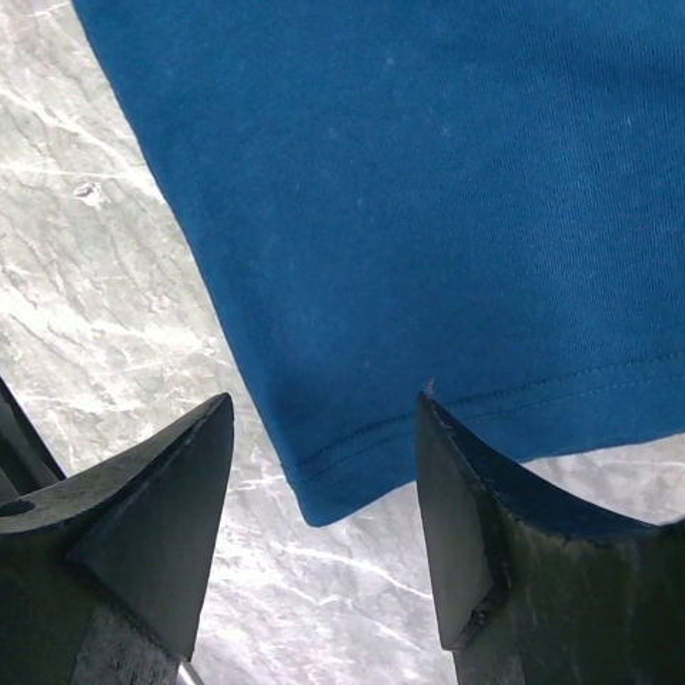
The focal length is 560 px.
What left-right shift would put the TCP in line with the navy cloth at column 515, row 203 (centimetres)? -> right by 5.0 cm
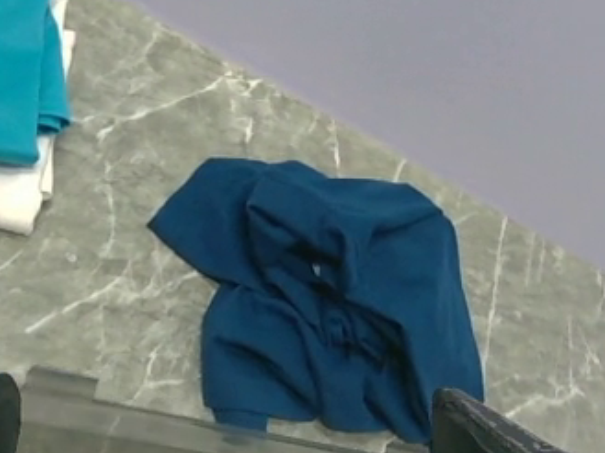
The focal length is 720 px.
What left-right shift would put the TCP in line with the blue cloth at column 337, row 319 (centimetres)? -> right by 6.4 cm
